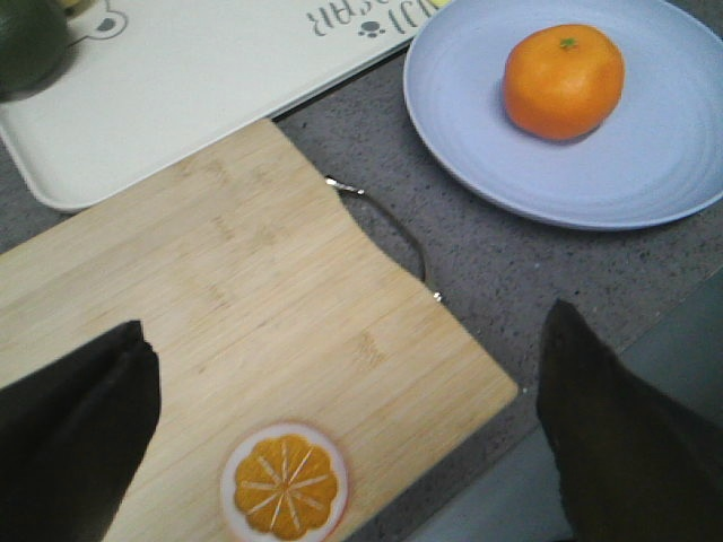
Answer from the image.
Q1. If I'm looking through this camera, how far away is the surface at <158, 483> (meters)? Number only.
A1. 0.259

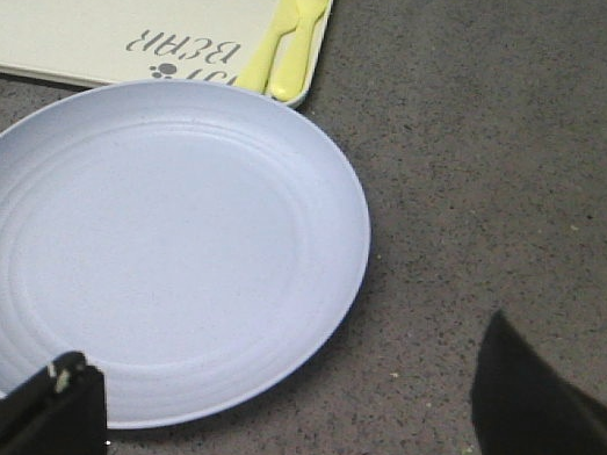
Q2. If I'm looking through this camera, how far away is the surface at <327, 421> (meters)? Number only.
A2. 0.267

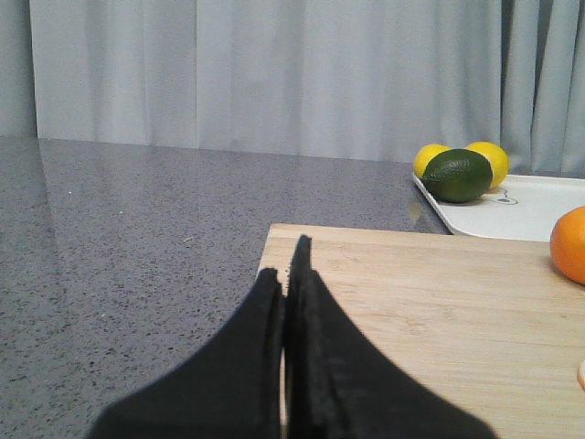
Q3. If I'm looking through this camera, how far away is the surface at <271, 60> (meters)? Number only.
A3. 0.743

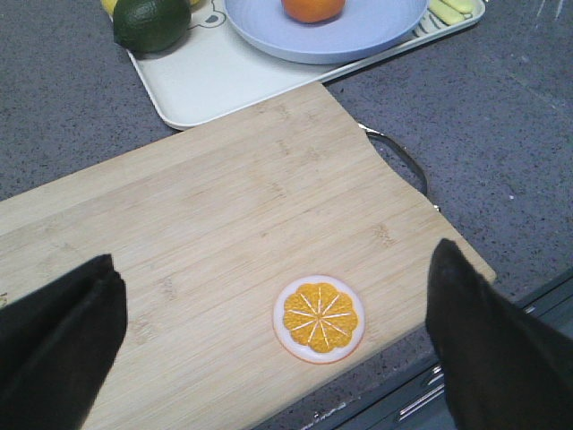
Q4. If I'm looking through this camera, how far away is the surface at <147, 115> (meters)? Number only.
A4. 0.428

